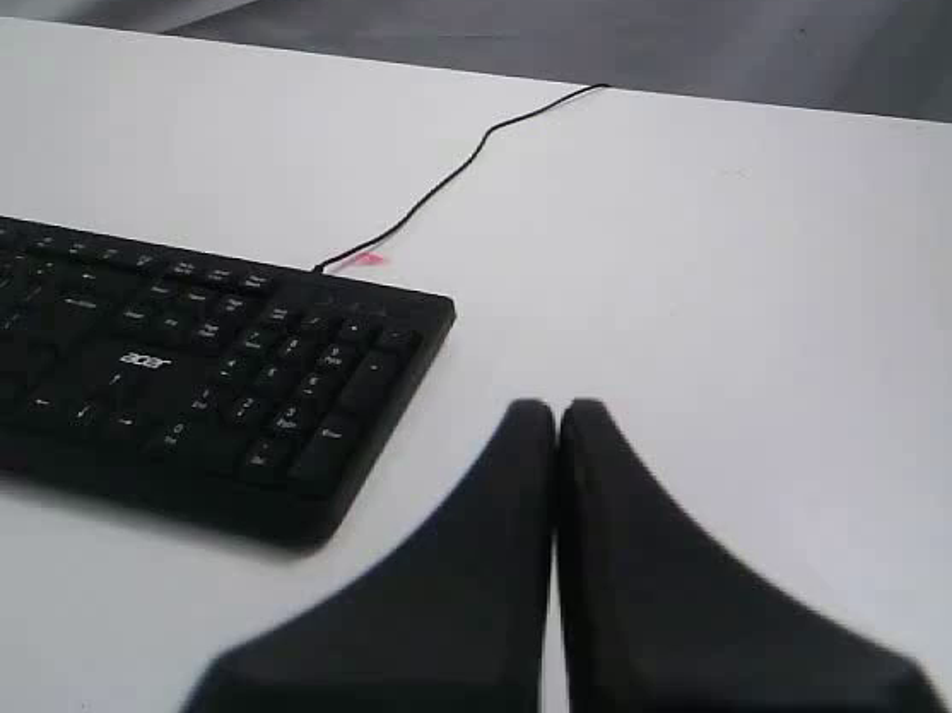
<question>Looking at this frame, how far are the fingertips from the keyboard at pixel column 217, row 392? Tell me briefly.</question>
<answer>24.8 centimetres away.</answer>
